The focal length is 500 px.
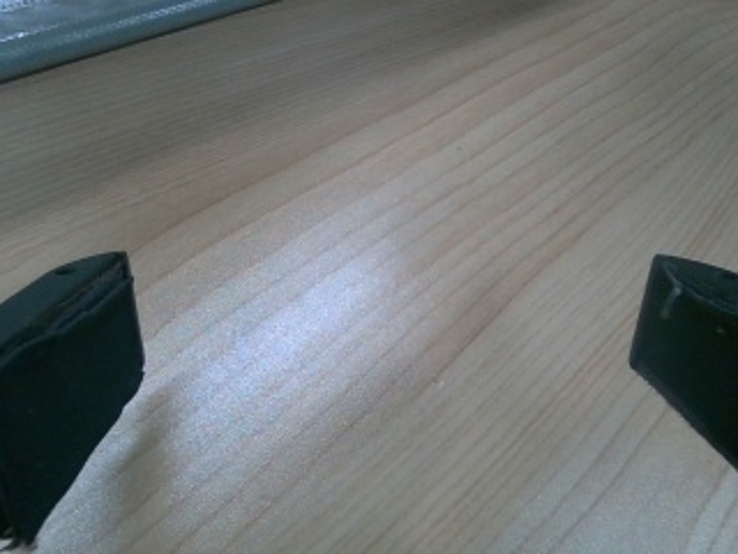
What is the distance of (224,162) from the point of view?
151mm

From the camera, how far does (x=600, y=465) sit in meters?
0.13

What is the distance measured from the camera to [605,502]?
0.401 ft

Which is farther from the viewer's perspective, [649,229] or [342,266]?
[649,229]

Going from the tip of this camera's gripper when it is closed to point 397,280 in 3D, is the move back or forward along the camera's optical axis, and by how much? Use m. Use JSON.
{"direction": "forward", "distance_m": 0.031}

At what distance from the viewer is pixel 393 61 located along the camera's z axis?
0.634 feet

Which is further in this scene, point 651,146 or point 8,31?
point 651,146

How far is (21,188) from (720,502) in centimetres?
20.0

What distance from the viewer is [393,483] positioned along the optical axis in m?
0.11

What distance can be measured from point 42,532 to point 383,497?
0.228ft

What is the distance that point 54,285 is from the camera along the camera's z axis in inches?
2.85

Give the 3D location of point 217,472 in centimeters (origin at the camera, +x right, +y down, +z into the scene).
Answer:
(-3.3, 4.2, 10.8)

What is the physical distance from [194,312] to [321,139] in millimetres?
73

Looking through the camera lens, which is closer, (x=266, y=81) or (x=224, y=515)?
(x=224, y=515)

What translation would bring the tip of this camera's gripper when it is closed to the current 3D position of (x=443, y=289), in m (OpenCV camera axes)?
(0.015, 0.002, 0.033)

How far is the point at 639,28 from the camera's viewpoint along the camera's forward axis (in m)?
0.25

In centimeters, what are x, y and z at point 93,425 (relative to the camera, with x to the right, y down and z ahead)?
(-4.2, 2.2, 7.4)

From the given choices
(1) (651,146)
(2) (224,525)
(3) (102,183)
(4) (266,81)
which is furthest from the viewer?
(1) (651,146)

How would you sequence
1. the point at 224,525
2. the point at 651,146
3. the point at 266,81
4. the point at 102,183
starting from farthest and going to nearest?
the point at 651,146 → the point at 266,81 → the point at 102,183 → the point at 224,525

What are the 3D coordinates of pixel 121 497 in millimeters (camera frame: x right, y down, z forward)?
(-51, 45, 101)

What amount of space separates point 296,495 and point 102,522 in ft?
0.13

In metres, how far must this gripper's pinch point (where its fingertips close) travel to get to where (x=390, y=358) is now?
0.03

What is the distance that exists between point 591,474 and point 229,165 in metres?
0.13

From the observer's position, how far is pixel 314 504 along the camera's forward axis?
10.8cm

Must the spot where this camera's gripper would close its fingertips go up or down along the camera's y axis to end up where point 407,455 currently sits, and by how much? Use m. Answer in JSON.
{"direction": "down", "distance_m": 0.040}

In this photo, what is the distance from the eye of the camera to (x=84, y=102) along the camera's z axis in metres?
0.15

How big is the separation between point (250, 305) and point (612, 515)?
10.2 centimetres
